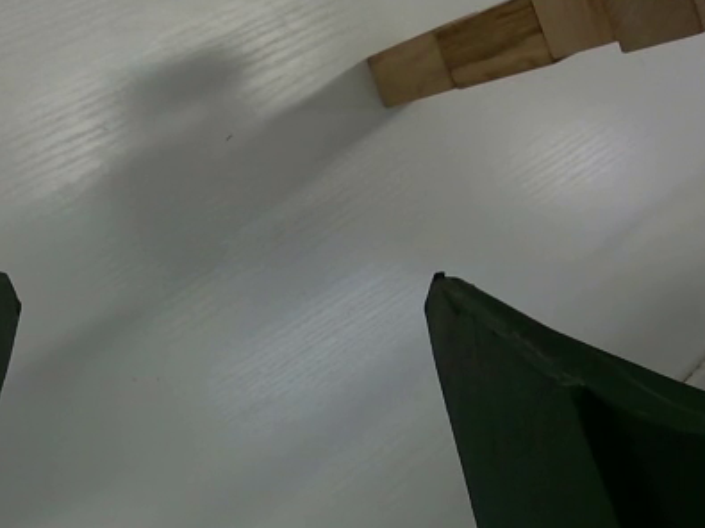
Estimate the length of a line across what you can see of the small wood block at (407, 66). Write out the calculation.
Physical size ≈ 2.8 cm
Edge pixels: (398, 44), (420, 97)
Apparent size = √((420 − 398)² + (97 − 44)²) = 57 px
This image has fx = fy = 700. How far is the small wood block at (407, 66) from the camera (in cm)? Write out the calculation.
Depth = focal length × physical size ÷ apparent size = 700 × 2.8 ÷ 57 = 34.4 cm
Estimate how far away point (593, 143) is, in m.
0.435
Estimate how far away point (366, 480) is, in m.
0.368
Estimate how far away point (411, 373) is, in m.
0.380
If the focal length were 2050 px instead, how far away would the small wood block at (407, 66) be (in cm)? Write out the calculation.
Depth = focal length × physical size ÷ apparent size = 2050 × 2.8 ÷ 57 = 100.7 cm
